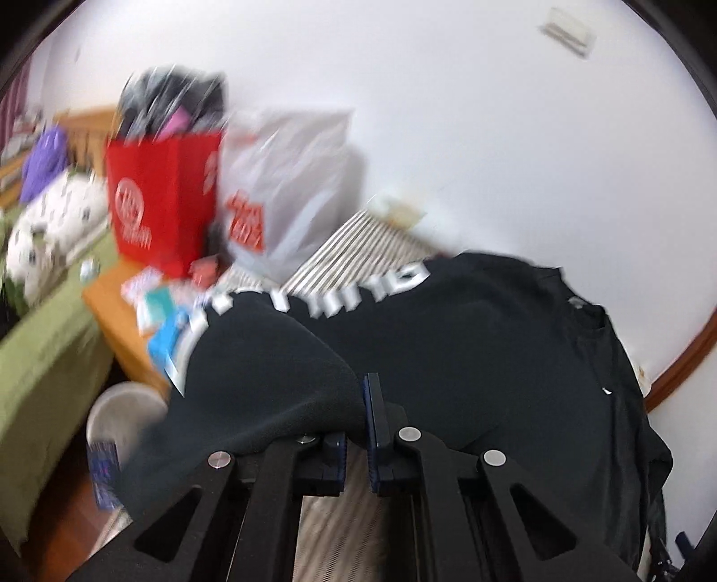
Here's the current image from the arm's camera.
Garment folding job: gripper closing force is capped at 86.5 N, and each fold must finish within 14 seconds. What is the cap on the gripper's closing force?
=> 86.5 N
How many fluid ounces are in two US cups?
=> Two US cups hold 16 US fluid ounces.
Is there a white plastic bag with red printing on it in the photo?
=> Yes, a white plastic bag with red printing is in view.
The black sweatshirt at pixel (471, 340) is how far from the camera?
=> approximately 27.2 centimeters
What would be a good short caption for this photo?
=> Robot gripper handling a dark garment indoors
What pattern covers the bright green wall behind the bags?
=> The wall is plain white, not green.
